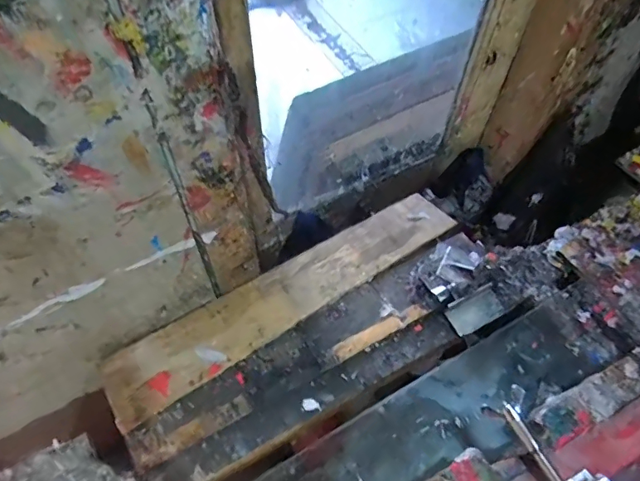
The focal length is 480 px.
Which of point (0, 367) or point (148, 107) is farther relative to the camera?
point (0, 367)

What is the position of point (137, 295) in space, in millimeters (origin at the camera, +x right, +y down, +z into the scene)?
(-165, 50, 436)

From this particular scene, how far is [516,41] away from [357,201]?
0.935 ft

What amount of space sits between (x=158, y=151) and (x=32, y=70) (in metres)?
0.10

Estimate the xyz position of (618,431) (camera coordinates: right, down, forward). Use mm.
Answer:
(244, 156, 395)

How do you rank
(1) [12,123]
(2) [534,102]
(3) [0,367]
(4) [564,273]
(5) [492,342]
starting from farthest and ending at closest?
(2) [534,102], (4) [564,273], (5) [492,342], (3) [0,367], (1) [12,123]

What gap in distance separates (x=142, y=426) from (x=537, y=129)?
1.932ft

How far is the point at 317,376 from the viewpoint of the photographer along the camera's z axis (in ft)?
1.50

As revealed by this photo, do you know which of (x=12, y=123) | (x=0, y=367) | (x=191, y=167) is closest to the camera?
(x=12, y=123)

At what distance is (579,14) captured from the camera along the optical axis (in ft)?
1.72

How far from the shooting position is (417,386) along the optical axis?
0.46 m

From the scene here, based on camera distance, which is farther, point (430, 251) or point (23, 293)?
point (430, 251)

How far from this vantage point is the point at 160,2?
247mm

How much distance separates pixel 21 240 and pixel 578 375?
485 millimetres

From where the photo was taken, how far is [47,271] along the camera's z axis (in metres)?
0.35

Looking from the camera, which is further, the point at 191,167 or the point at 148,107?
the point at 191,167

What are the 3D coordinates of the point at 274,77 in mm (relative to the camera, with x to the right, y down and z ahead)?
(-180, -651, 1927)

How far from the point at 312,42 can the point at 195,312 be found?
5.713ft

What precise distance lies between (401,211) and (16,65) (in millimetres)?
425

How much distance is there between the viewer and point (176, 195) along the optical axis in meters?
0.37

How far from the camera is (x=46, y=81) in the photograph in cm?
25.1

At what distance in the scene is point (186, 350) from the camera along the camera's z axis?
463mm

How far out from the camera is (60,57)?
0.806 feet
